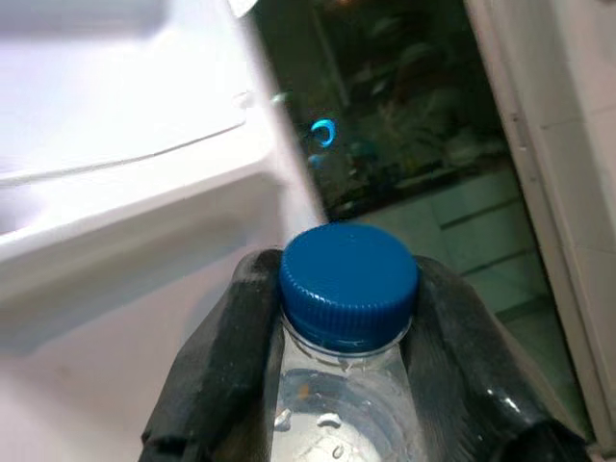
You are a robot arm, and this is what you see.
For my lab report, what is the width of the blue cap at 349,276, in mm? I'd estimate 26 millimeters.
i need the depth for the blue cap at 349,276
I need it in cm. Around 7.5 centimeters.
